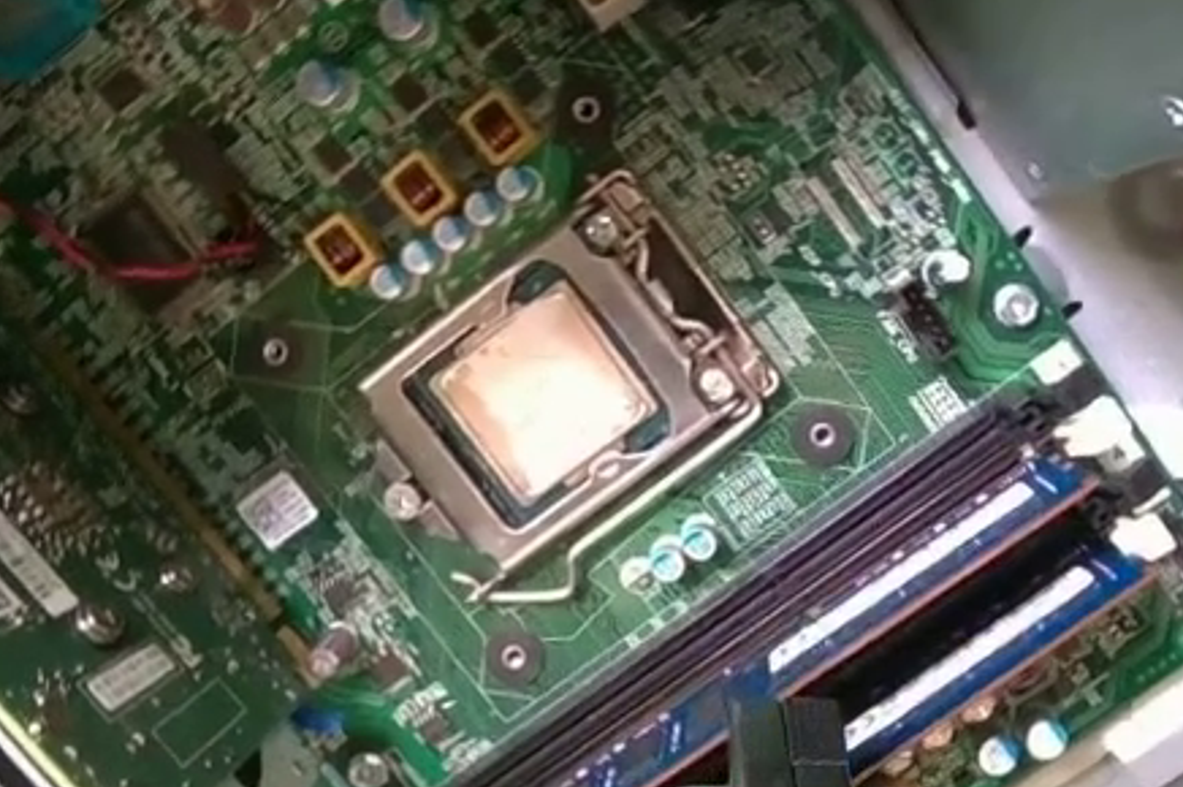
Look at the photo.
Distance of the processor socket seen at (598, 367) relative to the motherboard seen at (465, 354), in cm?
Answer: 2.5 centimetres
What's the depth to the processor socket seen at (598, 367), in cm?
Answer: 20.0 centimetres
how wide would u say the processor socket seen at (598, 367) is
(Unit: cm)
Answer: 4.9 centimetres
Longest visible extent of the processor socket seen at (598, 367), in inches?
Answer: 2.8 inches
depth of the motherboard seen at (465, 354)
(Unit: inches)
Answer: 7.9 inches
